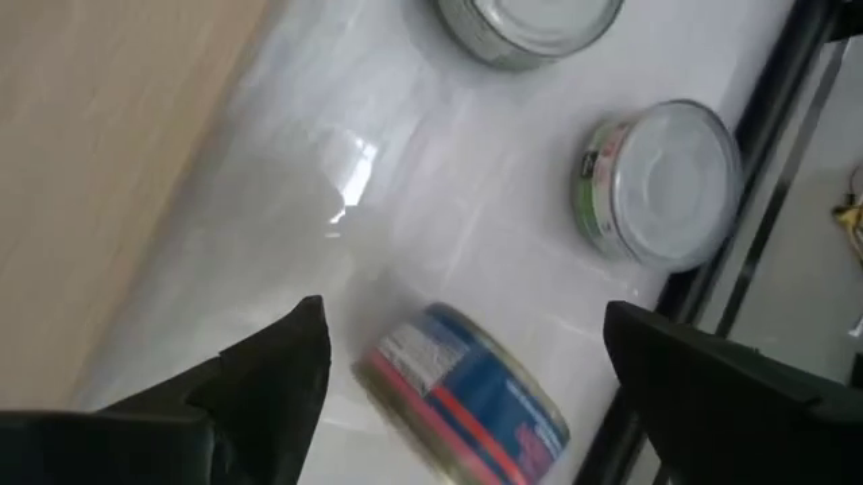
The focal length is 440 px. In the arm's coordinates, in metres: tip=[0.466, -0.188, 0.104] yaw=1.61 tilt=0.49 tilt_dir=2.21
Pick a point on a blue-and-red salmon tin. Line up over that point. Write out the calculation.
Blue-and-red salmon tin: at (448, 383)
Going straight down, the gripper lands at: (378, 269)
Offset right in the image ≈ 0.005 m
Offset up in the image ≈ -0.029 m
Image right, in the arm's axes = (cos(yaw), sin(yaw)) = (cos(1.61), sin(1.61)) = (-0.039, 0.999)
Image up, in the arm's axes = (-sin(yaw), cos(yaw)) = (-0.999, -0.039)
Move = offset right · image right + offset up · image up = 0.005 · (-0.039, 0.999) + (-0.029) · (-0.999, -0.039) = (0.029, 0.006) m
Goal = tip + move = (0.466, -0.188) + (0.029, 0.006) = (0.495, -0.182) m
Distance to move = √(0.029² + 0.006²) = 0.030 m
Lined up to begin with (within 0.02 m)? 0.030 ≥ 0.02, so no
